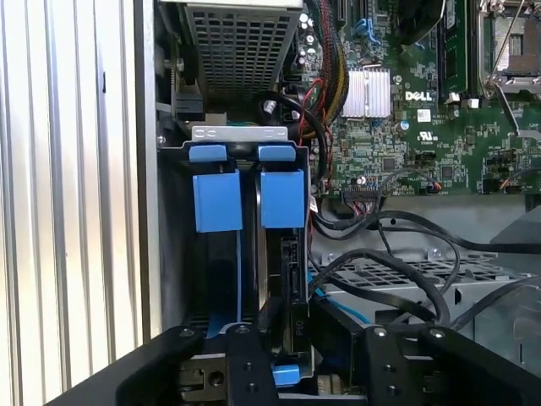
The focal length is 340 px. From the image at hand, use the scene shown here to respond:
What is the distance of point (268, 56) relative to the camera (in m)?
0.20

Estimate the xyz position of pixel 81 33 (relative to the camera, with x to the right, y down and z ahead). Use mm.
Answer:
(-168, -155, 295)

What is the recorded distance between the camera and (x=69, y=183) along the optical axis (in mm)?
295

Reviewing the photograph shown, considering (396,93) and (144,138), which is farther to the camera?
(396,93)

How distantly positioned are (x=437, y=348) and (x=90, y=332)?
29.5cm

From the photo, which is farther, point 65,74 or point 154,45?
point 65,74

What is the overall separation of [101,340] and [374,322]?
0.24 meters

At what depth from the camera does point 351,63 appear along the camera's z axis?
0.30 meters

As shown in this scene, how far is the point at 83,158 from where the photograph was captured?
0.973ft

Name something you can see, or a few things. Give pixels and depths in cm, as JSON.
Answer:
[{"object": "disk", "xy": [292, 274], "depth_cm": 16.0}]

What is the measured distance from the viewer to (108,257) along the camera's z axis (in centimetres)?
30.0

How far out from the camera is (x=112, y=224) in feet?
0.98

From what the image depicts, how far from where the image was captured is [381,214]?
0.30m

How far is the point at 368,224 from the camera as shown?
302mm

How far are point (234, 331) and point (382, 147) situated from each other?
24.1 cm

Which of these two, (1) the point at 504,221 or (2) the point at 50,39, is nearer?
(2) the point at 50,39

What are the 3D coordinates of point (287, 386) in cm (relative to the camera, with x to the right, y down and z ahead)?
(0.9, 8.6, 15.9)

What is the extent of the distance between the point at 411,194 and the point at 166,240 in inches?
9.26
